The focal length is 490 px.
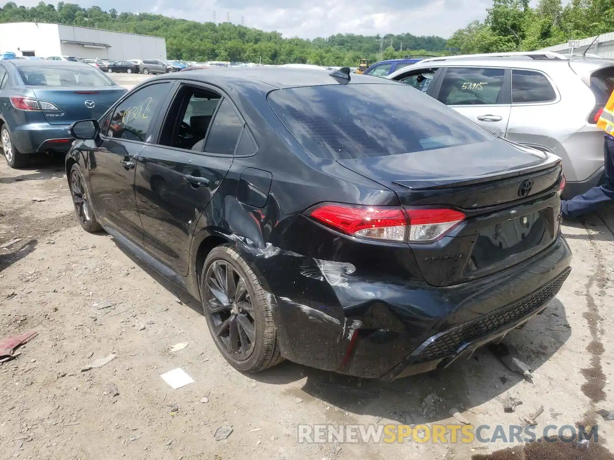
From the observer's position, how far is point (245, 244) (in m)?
2.63

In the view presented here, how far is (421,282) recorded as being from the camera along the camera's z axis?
2.20m

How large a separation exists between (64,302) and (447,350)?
299 cm

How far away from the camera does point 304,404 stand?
272 cm

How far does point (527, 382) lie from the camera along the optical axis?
2877 mm

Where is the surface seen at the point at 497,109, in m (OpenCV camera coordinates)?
(2.25, -1.43, 5.82)

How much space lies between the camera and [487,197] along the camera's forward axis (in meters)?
2.27

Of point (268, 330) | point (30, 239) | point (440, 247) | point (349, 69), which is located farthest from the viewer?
point (30, 239)

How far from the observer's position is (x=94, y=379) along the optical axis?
9.64 feet

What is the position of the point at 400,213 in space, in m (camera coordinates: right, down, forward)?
(0.41, -0.07, 2.14)

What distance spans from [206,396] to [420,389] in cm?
123

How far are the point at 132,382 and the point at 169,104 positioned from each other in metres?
1.90

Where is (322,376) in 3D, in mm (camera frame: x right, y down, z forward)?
(91, 874, 2939)

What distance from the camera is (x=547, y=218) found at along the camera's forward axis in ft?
8.91

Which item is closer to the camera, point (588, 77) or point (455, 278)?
point (455, 278)

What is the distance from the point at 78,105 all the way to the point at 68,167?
2.81 metres

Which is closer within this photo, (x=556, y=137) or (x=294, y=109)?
(x=294, y=109)

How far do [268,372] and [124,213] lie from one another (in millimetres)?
1937

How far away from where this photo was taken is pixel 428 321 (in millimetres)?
2184

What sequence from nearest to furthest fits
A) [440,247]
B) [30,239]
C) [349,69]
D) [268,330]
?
[440,247], [268,330], [349,69], [30,239]

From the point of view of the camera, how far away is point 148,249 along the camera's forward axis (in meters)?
3.82

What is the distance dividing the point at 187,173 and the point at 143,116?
1.03m
